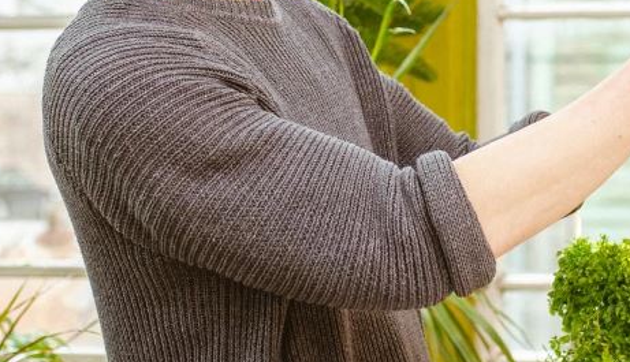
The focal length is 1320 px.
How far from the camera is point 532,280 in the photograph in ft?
10.2

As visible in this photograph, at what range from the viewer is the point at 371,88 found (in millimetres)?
1460

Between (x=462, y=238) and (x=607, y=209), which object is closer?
(x=462, y=238)

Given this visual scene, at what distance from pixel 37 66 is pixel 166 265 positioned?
99.9 inches

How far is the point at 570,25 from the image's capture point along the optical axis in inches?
122

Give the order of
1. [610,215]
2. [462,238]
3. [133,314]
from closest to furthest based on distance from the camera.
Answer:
[462,238]
[133,314]
[610,215]

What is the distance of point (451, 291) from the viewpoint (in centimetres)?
103

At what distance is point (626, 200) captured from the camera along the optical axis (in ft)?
10.1

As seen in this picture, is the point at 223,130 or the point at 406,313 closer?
the point at 223,130

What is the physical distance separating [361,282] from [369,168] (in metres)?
0.09

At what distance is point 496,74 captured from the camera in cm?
313

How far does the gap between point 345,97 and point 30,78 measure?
93.5 inches

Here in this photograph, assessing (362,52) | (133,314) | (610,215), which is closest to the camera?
(133,314)

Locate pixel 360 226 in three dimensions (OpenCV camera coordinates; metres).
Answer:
(0.03, 0.03, 0.98)

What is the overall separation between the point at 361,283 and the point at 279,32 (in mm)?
383

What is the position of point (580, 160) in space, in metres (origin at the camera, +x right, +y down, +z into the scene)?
(0.21, -0.02, 1.01)

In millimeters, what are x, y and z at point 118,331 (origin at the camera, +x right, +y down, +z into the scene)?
(-169, 130, 1189)

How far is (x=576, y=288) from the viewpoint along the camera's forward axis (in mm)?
1429

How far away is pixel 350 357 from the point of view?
120cm

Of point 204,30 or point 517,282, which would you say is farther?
point 517,282

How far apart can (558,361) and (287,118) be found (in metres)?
0.52

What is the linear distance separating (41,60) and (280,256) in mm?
2695

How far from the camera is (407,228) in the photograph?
983mm
